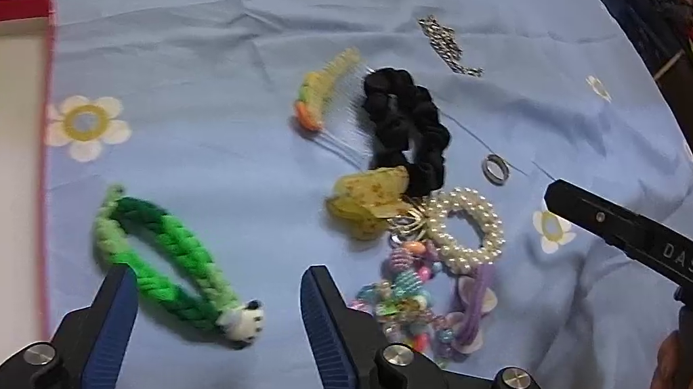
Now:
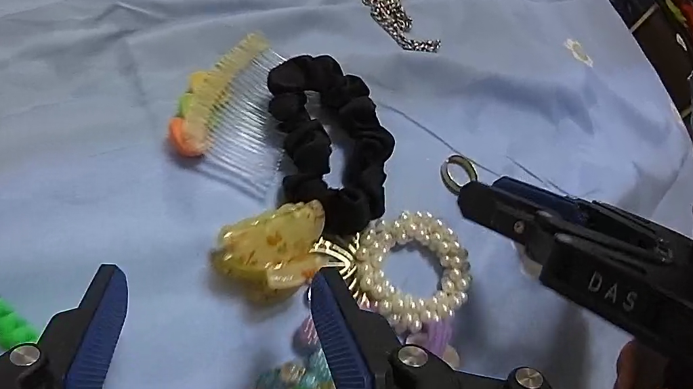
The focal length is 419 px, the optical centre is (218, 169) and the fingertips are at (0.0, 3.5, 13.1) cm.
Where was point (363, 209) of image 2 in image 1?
[431, 178]
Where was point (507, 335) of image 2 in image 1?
[530, 292]
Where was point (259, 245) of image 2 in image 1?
[367, 191]
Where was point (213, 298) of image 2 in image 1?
[326, 232]
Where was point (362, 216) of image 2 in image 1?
[429, 184]
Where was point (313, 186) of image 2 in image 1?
[396, 158]
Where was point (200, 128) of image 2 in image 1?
[318, 111]
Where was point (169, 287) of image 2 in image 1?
[297, 221]
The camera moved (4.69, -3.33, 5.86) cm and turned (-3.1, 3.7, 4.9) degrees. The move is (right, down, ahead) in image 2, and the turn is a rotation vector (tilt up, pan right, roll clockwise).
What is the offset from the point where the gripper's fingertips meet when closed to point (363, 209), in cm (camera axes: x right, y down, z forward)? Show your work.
Same point in image 1: (431, 178)
Lens distortion: large, but it mostly cancels out here
Without the rotation = (431, 178) rotated by (3.1, -3.7, -4.9) degrees = (397, 139)
Disparity in y = 139 - 209 = -70 px
Pixels from centre = 139 - 169 = -30 px
Depth = (focal length * move down - pixels from centre * move ahead) / disparity = (419 * (-3.33) - (-30) * 5.86) / (-70) = (-1395.27 - (-175.8)) / (-70) = -1219.47 / (-70) = 17.4 cm
Right of the camera ≈ 6.3 cm
Down from the camera ≈ 1.8 cm
From the fingertips = (right, down, depth) - fingertips = (6.3, 1.8, 17.4) - (0.0, 3.5, 13.1) = (6.3, -1.7, 4.3) cm
Between the fingers? no
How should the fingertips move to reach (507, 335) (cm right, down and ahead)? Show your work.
Same point in image 1: (530, 292)
Lens distortion: too large to triangulate
Depth ≈ 16.2 cm
Right of the camera ≈ 14.6 cm
Down from the camera ≈ 8.4 cm
From the fingertips = (right, down, depth) - fingertips = (14.6, 8.4, 16.2) - (0.0, 3.5, 13.1) = (14.6, 4.9, 3.1) cm
Between the fingers? no
